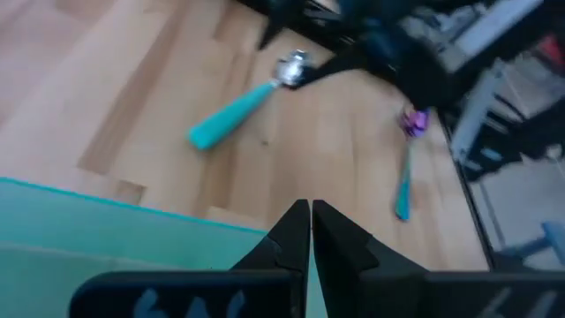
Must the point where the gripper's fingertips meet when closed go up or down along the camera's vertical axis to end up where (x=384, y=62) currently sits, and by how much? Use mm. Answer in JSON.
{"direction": "up", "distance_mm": 87}

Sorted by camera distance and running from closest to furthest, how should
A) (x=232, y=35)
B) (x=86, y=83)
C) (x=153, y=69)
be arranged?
1. (x=86, y=83)
2. (x=153, y=69)
3. (x=232, y=35)

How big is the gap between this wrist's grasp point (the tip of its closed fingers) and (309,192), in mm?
145

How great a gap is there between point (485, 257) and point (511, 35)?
290 millimetres

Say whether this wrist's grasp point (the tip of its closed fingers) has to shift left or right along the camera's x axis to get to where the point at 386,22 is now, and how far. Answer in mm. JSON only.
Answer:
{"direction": "right", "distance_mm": 56}

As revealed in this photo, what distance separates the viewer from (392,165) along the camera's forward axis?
33.2 cm

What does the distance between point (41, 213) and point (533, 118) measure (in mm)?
716

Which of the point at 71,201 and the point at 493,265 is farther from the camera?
the point at 493,265

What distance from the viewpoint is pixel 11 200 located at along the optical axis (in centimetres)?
15.3

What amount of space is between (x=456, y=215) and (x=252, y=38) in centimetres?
32.1

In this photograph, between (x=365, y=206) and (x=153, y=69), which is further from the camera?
(x=365, y=206)

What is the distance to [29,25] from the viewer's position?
0.210m

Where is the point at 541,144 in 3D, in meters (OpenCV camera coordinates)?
(0.477, -0.032, 0.526)

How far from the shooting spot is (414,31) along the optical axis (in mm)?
186

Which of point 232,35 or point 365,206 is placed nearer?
point 365,206

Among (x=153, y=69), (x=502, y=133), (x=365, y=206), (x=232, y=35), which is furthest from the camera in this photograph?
(x=502, y=133)

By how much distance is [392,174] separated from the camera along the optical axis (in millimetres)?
323

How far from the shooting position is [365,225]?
10.40 inches

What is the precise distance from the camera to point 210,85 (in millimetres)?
264

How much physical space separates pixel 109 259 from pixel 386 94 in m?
0.383

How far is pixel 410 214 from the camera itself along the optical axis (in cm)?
30.3

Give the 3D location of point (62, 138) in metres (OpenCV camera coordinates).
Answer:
(-0.142, -0.015, 0.181)

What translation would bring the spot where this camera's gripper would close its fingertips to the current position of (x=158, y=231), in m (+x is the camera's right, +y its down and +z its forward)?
(-0.090, 0.025, 0.070)

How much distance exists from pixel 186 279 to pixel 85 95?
0.221m

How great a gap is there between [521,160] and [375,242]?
2.116ft

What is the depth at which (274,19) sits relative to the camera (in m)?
0.221

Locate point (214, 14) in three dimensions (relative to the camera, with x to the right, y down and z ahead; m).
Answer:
(-0.080, -0.165, 0.320)
